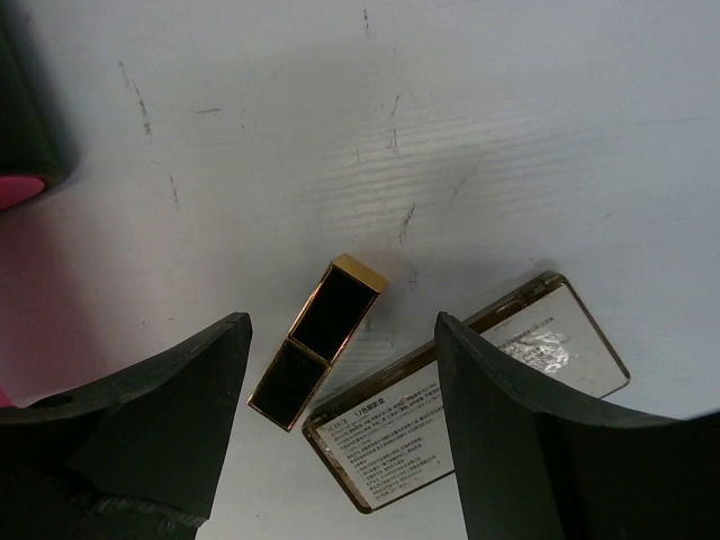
Tell me how far it is between the flat tan compact at pixel x=388, y=441 and pixel x=200, y=510. A rough figure will do.
0.10 m
Range to the flat tan compact at pixel x=388, y=441? A rough figure will do.
0.19 m
Compute the depth of the black-and-gold lipstick tube at pixel x=317, y=341 in camera coordinates. A rough figure will do.
0.18 m
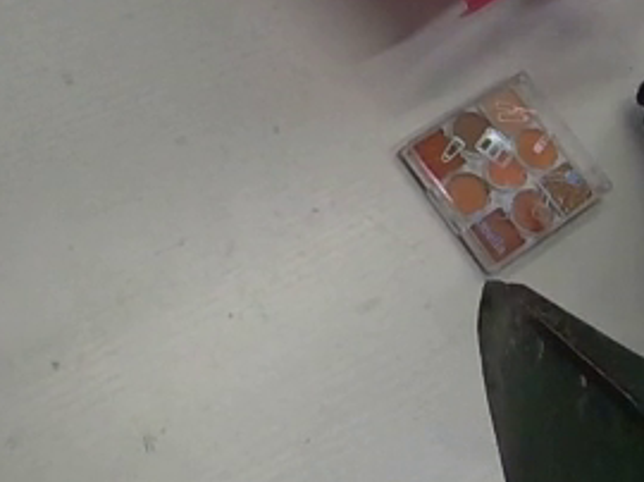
Tell me how far it is between pixel x=595, y=411 and pixel x=275, y=335. A rough figure will do.
0.27 m
Range to pixel x=387, y=89? A rough figure will do.
0.41 m
Compute the depth of pixel x=611, y=115 in camera coordinates. A rough figure will do.
0.44 m
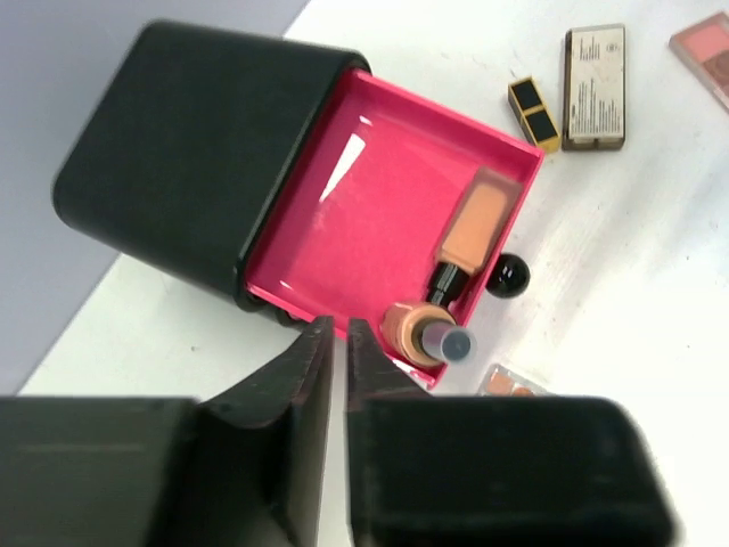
Tell me how far it is between the grey cap at pixel x=424, y=333 and the tan compact at pixel x=596, y=86. A rough figure will do.
0.33 m
Range to the tan compact at pixel x=596, y=86? A rough figure will do.
0.42 m
Compute the depth of pixel x=564, y=276 in camera coordinates. A rough figure will do.
0.39 m
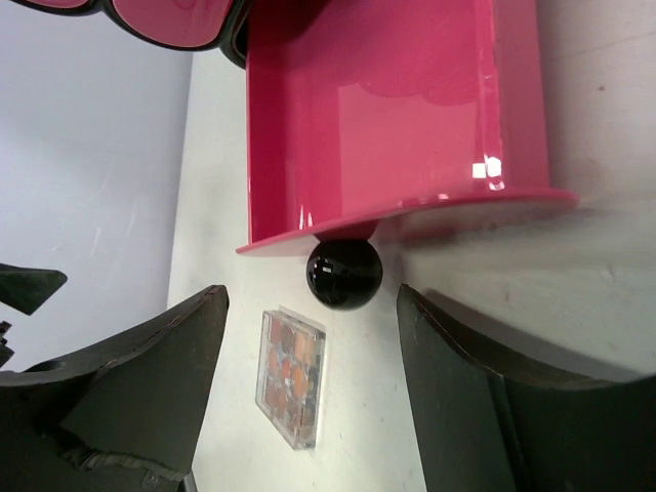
Tell me how far it is between pixel x=566, y=260 and the pulled-out pink drawer at pixel x=379, y=113. A rough figure will do.
0.10 m
Range to pixel x=375, y=360? A rough figure will do.
0.18 m
Compute the depth of the pulled-out pink drawer at pixel x=379, y=113 in camera coordinates. A rough figure will do.
0.17 m
